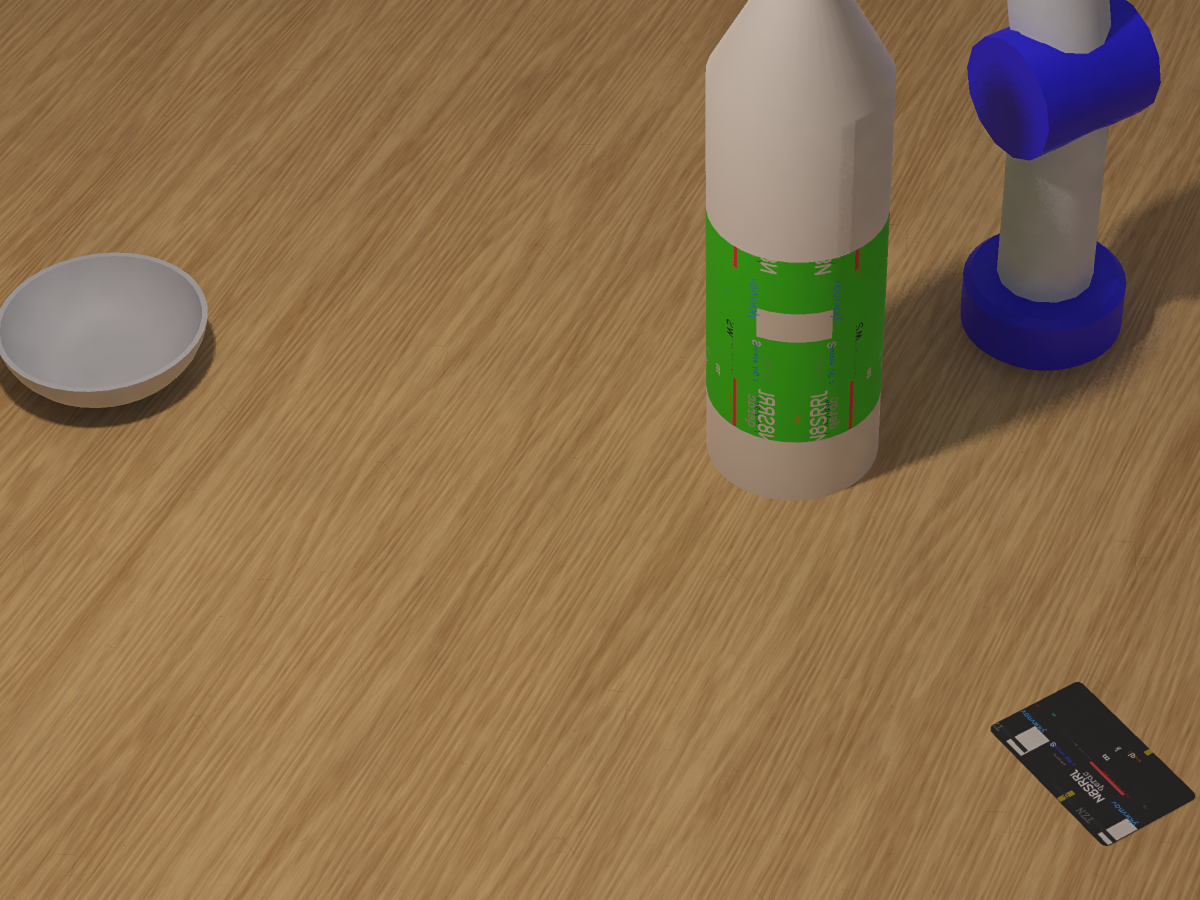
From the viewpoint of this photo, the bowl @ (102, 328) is 1.7 m away.
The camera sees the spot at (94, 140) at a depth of 1.8 m.
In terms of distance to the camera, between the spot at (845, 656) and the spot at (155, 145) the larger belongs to the spot at (155, 145).
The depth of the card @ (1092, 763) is 1.4 m.
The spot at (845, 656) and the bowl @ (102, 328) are 0.5 m apart.
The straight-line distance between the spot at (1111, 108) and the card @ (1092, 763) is 0.3 m.
